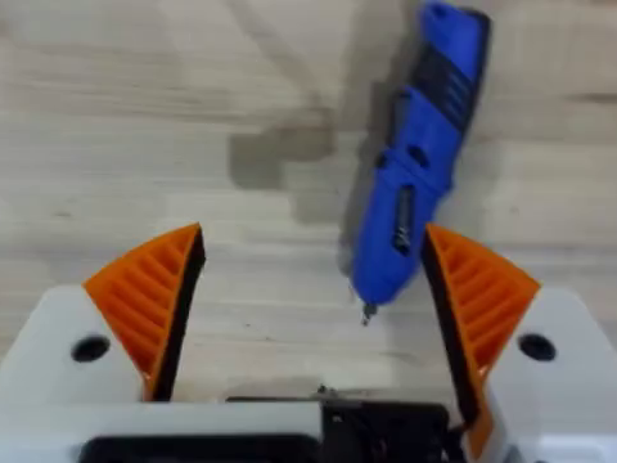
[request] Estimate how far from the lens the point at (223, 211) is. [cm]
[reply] 34.8 centimetres
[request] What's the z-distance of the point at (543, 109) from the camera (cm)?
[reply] 32.5 centimetres
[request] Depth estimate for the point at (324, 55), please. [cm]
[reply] 30.8 centimetres
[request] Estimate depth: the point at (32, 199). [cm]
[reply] 34.1 centimetres
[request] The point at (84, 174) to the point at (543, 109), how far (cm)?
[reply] 32.5 centimetres
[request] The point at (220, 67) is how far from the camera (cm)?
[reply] 30.9 centimetres
